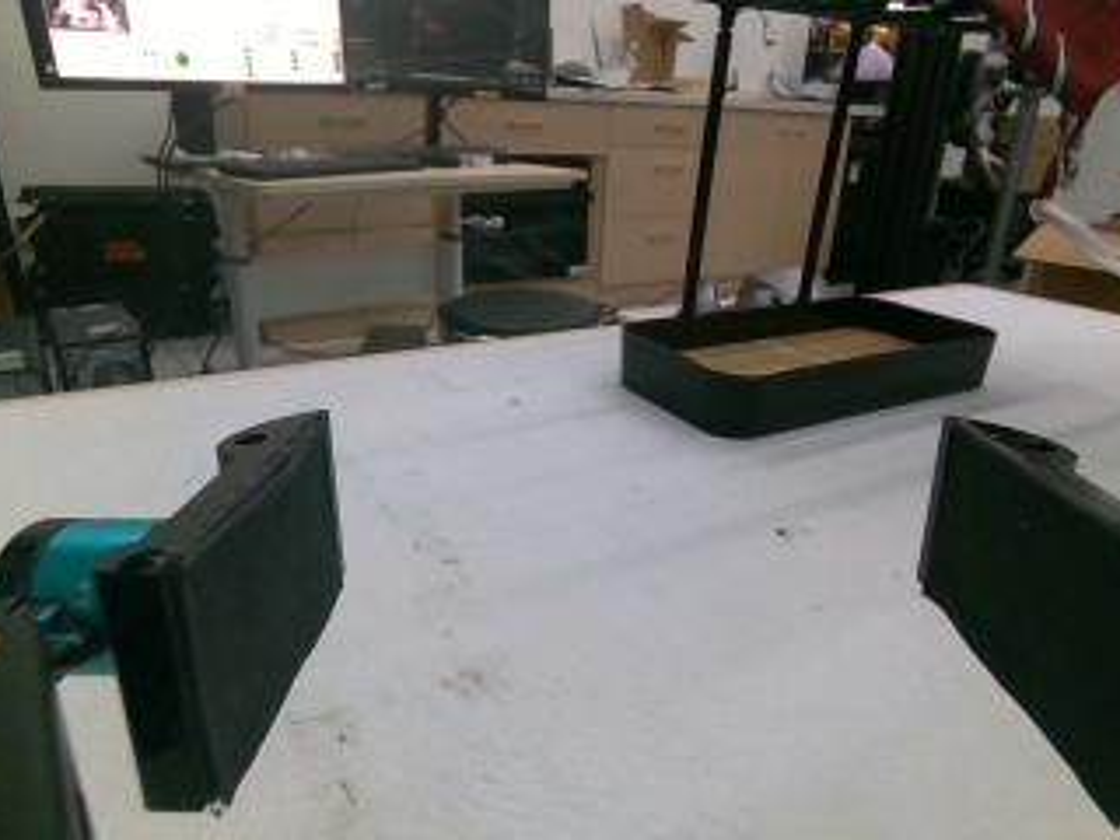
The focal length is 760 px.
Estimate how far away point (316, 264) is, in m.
1.830
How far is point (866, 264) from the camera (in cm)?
218.9
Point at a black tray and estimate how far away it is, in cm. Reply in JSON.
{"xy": [810, 372], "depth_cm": 34.4}
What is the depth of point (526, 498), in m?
0.284
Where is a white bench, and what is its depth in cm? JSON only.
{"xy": [551, 526], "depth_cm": 26.6}
